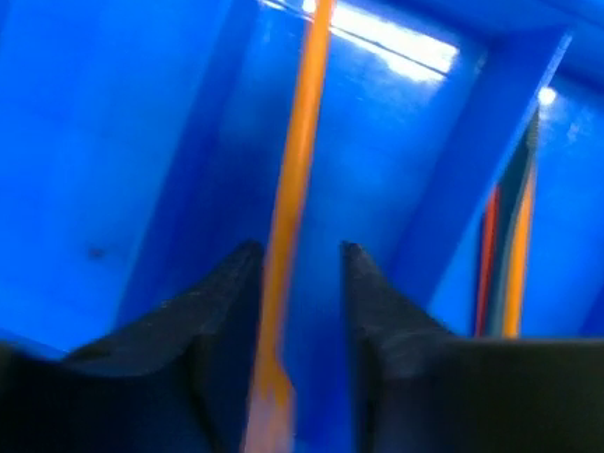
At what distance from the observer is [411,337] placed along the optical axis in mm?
82

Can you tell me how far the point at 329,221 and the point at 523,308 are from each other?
8.5 centimetres

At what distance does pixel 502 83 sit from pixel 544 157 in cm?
4.9

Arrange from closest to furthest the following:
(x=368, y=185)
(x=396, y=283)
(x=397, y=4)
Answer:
(x=396, y=283) < (x=397, y=4) < (x=368, y=185)

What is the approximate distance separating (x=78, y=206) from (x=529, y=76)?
0.16 m

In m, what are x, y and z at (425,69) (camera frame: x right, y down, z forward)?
(0.044, -0.056, 0.191)

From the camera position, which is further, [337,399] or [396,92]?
[337,399]

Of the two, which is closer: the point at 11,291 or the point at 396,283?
the point at 396,283

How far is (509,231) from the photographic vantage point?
0.20m

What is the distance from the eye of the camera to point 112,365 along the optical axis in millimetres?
72

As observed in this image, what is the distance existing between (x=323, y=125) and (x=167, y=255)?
7.5 cm

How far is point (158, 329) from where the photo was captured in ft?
0.30

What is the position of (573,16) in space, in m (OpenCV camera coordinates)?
(0.065, -0.050, 0.125)

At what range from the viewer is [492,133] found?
157 mm

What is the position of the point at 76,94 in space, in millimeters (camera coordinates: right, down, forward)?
(-81, -48, 197)

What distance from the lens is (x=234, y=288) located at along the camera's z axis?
120 mm

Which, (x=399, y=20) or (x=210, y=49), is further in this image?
(x=399, y=20)

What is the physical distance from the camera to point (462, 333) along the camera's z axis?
85 millimetres

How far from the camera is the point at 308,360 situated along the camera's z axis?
22.4cm

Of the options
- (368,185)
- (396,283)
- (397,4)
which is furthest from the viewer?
(368,185)

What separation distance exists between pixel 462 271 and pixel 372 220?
0.04 metres

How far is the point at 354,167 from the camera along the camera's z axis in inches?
7.95

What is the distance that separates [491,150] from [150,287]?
12.7cm
